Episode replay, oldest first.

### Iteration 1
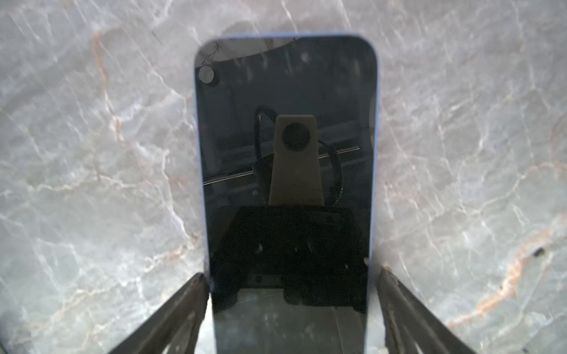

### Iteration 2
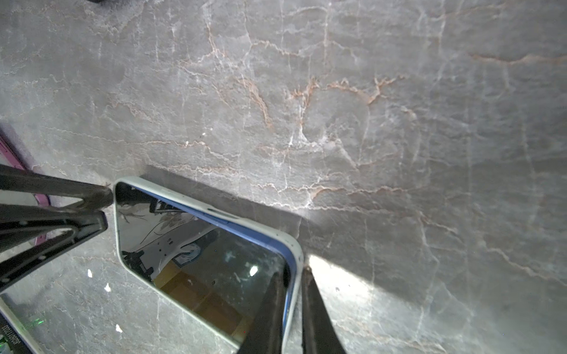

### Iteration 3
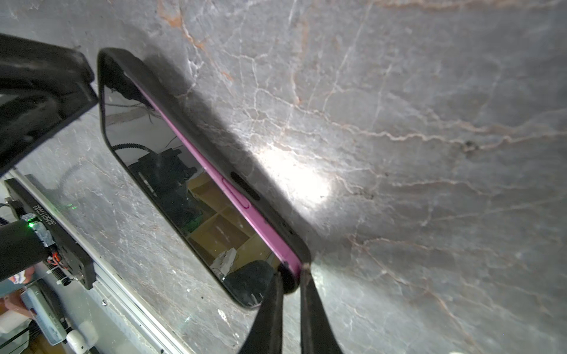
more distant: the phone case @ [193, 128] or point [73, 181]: Point [73, 181].
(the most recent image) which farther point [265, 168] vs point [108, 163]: Point [108, 163].
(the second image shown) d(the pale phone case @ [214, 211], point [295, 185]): 0.05 m.
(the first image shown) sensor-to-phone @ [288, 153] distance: 0.09 m.
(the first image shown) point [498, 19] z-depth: 0.08 m.
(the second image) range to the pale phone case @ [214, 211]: 0.12 m.
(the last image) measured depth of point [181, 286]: 0.18 m.
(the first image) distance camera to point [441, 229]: 0.09 m.
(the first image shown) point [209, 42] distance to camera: 0.08 m.
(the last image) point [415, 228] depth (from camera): 0.08 m.
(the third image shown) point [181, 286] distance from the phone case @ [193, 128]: 0.15 m.
